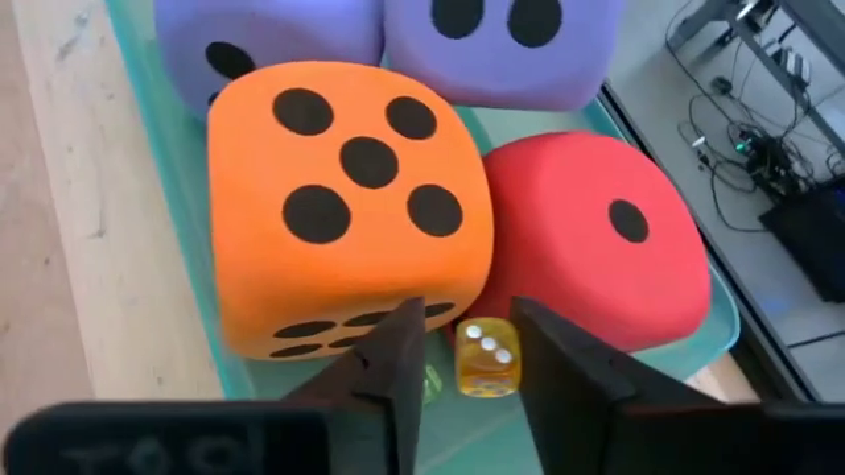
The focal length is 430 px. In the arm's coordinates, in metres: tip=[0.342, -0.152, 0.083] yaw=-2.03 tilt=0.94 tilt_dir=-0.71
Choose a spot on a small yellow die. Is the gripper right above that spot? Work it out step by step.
Small yellow die: pixel (485, 358)
Spot straight below the gripper: (465, 311)
Error right in the picture ≈ 0.003 m
Error up in the picture ≈ -0.013 m
Picture right, in the arm's axes = (cos(yaw), sin(yaw)) = (cos(-2.03), sin(-2.03)) = (-0.443, -0.896)
Picture up, in the arm's axes = (-sin(yaw), cos(yaw)) = (0.896, -0.443)
Move = error right * picture right + error up * picture up = 0.003 * (-0.443, -0.896) + (-0.013) * (0.896, -0.443) = (-0.013, 0.003) m
New position = tip + move = (0.342, -0.152) + (-0.013, 0.003) = (0.329, -0.149) m
Distance to move = sqrt((-0.013)^2 + 0.003^2) = 0.013 m
Lined up (within 0.02 m)? 0.013 < 0.02, so yes
